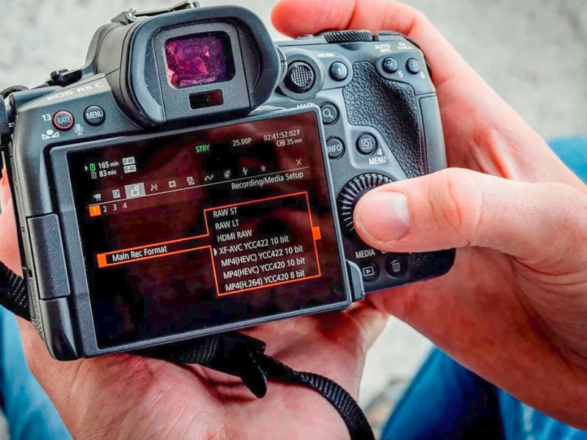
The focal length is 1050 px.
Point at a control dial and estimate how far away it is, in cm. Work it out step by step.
Location: (356, 195)
Opposite edges: (340, 217), (374, 174)
Span in the image = √((374 − 340)² + (217 − 174)²) = 55 px
Actual span ≈ 1.7 cm
Depth = focal length × actual span ÷ span in the image = 1050 × 1.7 ÷ 55 = 32.5 cm
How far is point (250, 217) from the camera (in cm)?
32.2
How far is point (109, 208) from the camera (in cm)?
31.4
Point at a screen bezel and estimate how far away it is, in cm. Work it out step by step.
Location: (80, 261)
Opposite edges: (64, 250), (337, 219)
Span in the image = √((337 − 64)² + (250 − 219)²) = 275 px
Actual span ≈ 8.2 cm
Depth = focal length × actual span ÷ span in the image = 1050 × 8.2 ÷ 275 = 31.3 cm
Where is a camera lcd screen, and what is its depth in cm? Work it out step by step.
Location: (206, 227)
Opposite edges: (84, 254), (330, 200)
Span in the image = √((330 − 84)² + (254 − 200)²) = 252 px
Actual span ≈ 7.7 cm
Depth = focal length × actual span ÷ span in the image = 1050 × 7.7 ÷ 252 = 32.1 cm
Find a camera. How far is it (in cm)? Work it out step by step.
Location: (209, 175)
Opposite edges: (17, 231), (438, 114)
Span in the image = √((438 − 17)² + (231 − 114)²) = 437 px
Actual span ≈ 13.2 cm
Depth = focal length × actual span ÷ span in the image = 1050 × 13.2 ÷ 437 = 31.7 cm
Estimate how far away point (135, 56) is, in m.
0.304
